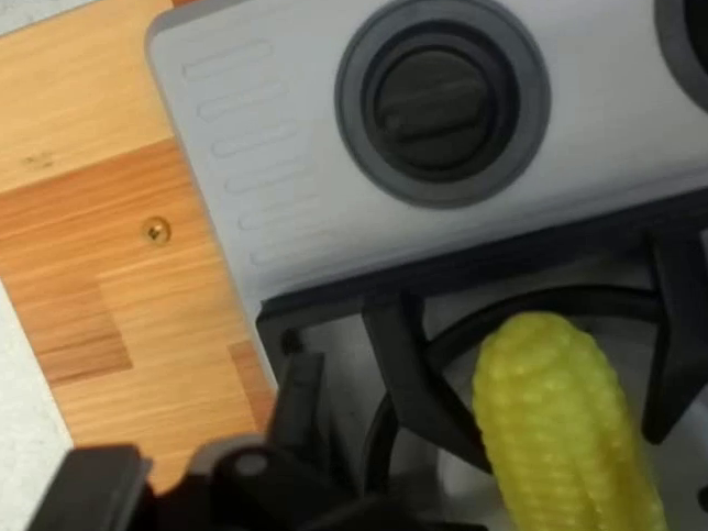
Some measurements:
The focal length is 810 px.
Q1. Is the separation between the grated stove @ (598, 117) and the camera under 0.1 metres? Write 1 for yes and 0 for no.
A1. 0

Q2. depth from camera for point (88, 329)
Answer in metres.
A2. 0.244 metres.

